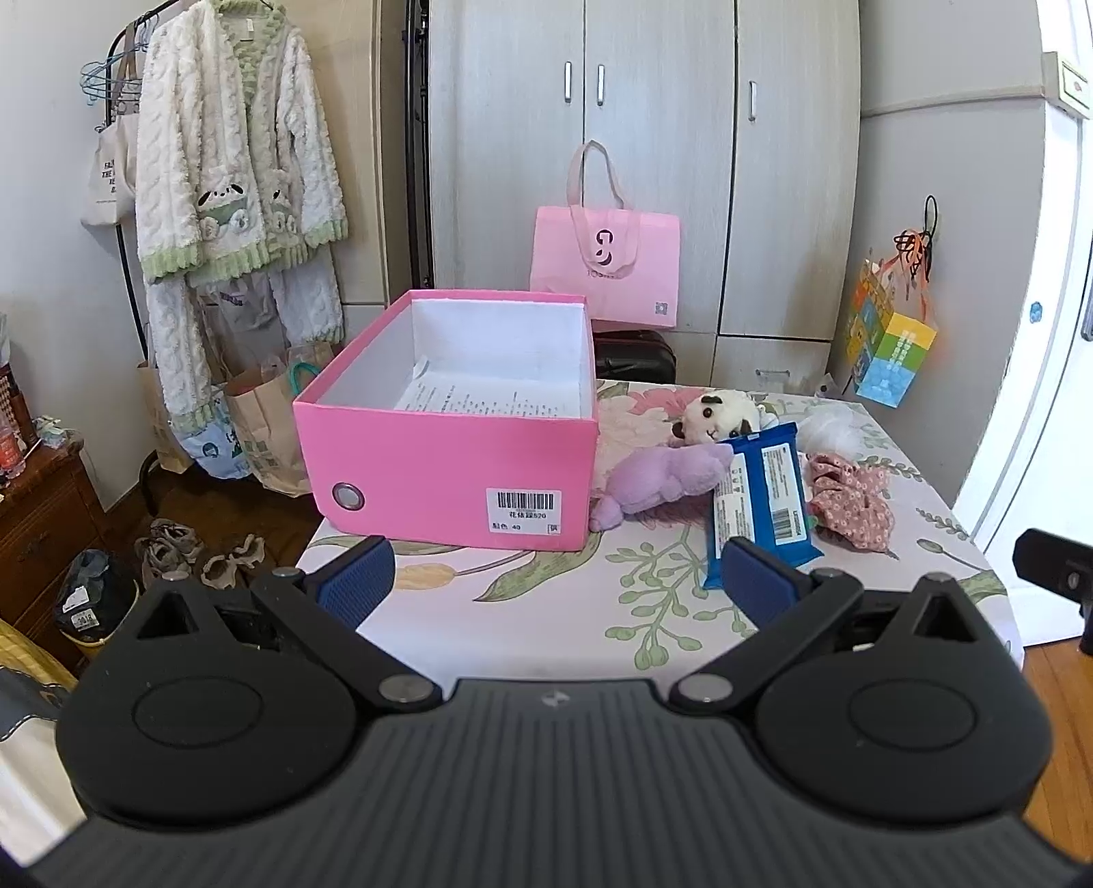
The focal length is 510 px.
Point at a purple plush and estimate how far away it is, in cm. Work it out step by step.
Position in the image: (654, 476)
Endpoints: (601, 498), (732, 448)
Apparent size = √((732 - 601)² + (498 - 448)²) = 140 px
True size ≈ 10.6 cm
Depth = focal length × true size / apparent size = 510 × 10.6 / 140 = 38.6 cm
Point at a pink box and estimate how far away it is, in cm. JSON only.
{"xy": [453, 427], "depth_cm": 30.8}
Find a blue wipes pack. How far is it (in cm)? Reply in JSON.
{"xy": [760, 497], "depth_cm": 34.3}
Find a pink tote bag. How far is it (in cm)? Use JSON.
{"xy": [609, 257], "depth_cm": 104.5}
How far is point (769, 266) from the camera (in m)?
1.146
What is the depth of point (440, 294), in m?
0.557
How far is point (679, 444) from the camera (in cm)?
49.4
